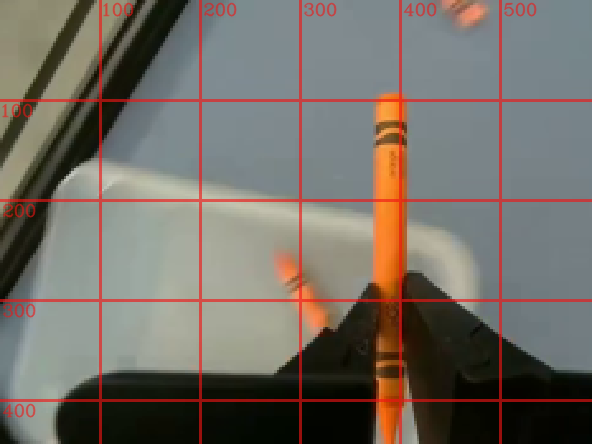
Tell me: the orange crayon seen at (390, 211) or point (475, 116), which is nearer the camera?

The orange crayon seen at (390, 211)

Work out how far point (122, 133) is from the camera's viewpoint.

276 mm

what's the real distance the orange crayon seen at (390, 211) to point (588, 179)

135 mm

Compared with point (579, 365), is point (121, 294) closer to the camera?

No

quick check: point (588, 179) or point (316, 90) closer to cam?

Point (588, 179)

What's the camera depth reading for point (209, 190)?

247 mm

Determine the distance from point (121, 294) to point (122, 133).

104 mm

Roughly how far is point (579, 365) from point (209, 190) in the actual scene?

215 mm

